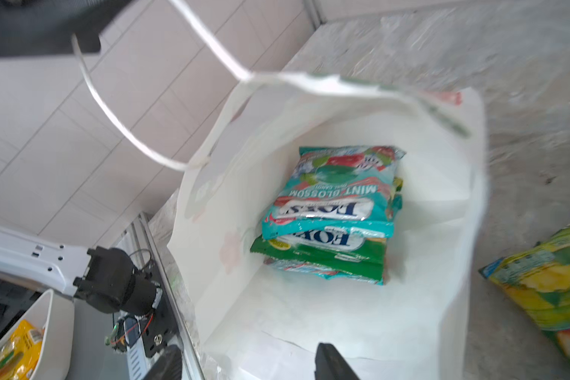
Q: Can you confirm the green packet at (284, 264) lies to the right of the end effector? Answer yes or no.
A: Yes
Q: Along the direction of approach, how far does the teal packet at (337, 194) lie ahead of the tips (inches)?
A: Close to 7.7 in.
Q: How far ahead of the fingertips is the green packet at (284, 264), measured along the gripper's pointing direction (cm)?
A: 18.3 cm from the fingertips.
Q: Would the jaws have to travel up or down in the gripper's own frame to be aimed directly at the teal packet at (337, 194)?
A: In the gripper frame, pointing straight at the teal packet at (337, 194) requires the gripper to move down.
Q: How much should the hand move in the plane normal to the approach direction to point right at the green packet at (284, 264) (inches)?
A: It's 1.9 in to the right and 3.9 in down.
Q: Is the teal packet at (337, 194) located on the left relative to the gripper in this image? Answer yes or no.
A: No
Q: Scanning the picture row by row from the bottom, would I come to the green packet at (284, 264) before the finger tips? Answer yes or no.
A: No.
